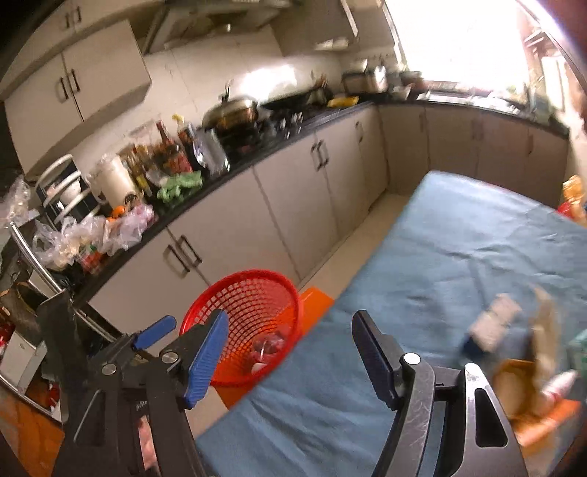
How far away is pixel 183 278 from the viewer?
75.4cm

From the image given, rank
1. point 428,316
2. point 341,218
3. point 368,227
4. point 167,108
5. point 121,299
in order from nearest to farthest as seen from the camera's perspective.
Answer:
point 428,316 → point 121,299 → point 167,108 → point 341,218 → point 368,227

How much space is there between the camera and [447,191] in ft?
1.27

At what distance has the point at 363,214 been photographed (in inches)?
59.59

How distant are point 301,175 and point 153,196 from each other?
66.5 centimetres

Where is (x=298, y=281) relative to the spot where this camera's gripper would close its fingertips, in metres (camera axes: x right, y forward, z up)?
(0.048, 1.096, -0.117)

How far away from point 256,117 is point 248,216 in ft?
1.77

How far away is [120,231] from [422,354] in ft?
2.52

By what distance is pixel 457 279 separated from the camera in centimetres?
24.7

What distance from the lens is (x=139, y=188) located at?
0.75 metres

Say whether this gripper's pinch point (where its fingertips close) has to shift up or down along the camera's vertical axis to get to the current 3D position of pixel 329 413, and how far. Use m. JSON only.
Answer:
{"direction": "down", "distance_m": 0.129}

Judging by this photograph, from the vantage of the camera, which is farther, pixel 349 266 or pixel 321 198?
pixel 349 266

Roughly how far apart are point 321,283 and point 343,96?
1.45 metres

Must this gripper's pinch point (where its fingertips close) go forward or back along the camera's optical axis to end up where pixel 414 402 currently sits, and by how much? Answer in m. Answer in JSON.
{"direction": "back", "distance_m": 0.080}

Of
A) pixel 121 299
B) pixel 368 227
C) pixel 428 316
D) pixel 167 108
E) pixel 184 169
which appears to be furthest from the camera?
pixel 368 227

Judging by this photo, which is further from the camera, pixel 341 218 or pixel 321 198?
pixel 341 218

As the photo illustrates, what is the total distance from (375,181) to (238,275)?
145.1cm

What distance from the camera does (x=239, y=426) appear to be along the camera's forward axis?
19.5 centimetres

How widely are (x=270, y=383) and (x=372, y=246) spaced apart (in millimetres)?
1246

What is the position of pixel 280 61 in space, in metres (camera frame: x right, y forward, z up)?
(-0.065, 1.226, 1.430)

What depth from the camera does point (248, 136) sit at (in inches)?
39.87

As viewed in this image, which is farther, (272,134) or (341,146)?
(341,146)

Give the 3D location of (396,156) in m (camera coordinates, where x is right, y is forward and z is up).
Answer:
(0.815, 1.460, 0.734)

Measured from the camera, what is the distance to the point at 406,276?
0.924 ft

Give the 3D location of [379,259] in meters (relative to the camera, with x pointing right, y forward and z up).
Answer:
(0.135, 0.319, -0.010)

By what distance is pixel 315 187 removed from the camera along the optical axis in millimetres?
1094

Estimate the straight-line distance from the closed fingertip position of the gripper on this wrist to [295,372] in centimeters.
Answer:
14.5
